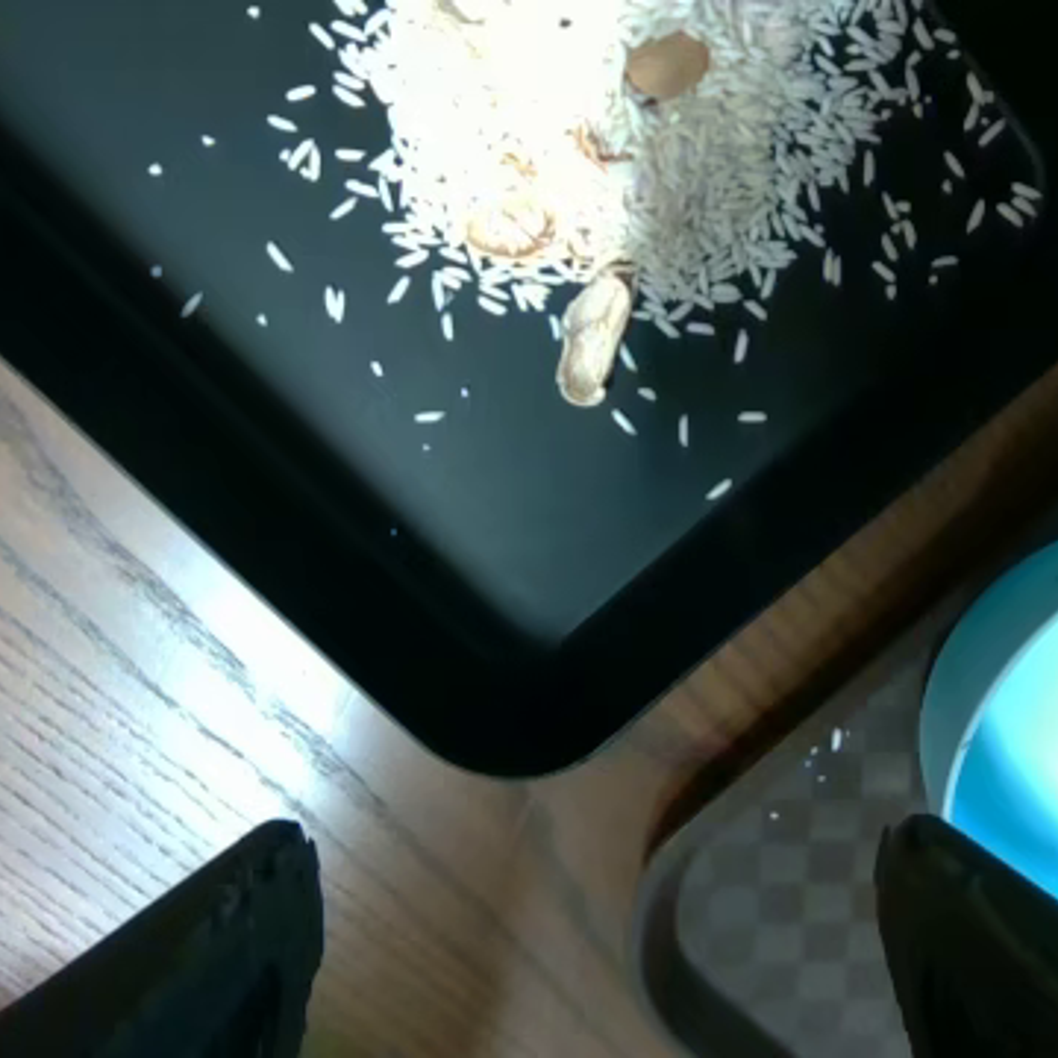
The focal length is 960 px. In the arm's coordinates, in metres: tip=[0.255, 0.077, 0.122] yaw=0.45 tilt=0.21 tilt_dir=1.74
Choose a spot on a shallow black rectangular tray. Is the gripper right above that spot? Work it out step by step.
Shallow black rectangular tray: at (233, 383)
Where the gripper would land: (555, 535)
Error right in the image ≈ -0.071 m
Error up in the image ≈ 0.035 m
Image right, in the arm's axes = (cos(yaw), sin(yaw)) = (cos(0.45), sin(0.45)) = (0.900, 0.435)
Image up, in the arm's axes = (-sin(yaw), cos(yaw)) = (-0.435, 0.900)
Move = error right × image right + error up × image up = -0.071 × (0.900, 0.435) + 0.035 × (-0.435, 0.900) = (-0.079, 0.001) m
New position = tip + move = (0.255, 0.077) + (-0.079, 0.001) = (0.176, 0.078) m
Distance to move = √((-0.079)² + 0.001²) = 0.079 m
Lined up (within 0.02 m)? 0.079 ≥ 0.02, so no
